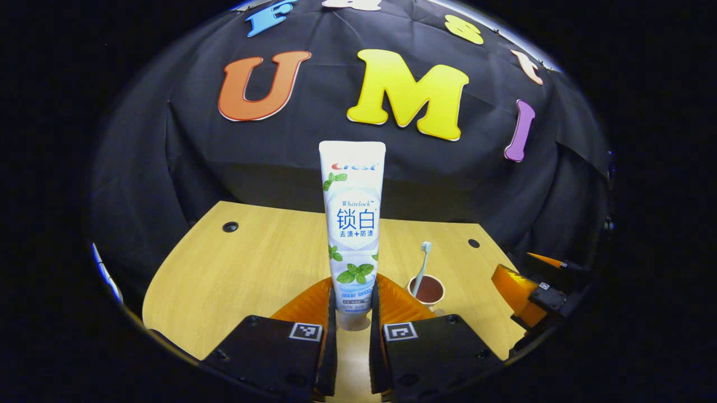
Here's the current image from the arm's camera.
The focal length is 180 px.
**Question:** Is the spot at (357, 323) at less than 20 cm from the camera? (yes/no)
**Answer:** Yes.

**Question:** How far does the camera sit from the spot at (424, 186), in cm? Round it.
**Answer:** The depth is 56 cm.

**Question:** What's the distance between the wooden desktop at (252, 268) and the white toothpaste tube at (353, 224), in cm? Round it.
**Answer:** Somewhere around 37 cm.

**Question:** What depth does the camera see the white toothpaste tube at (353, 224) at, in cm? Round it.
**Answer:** Close to 10 cm.

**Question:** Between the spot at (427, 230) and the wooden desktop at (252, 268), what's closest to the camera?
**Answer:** Looks like the wooden desktop at (252, 268).

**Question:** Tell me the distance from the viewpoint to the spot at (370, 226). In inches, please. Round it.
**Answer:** The depth is 4 in.

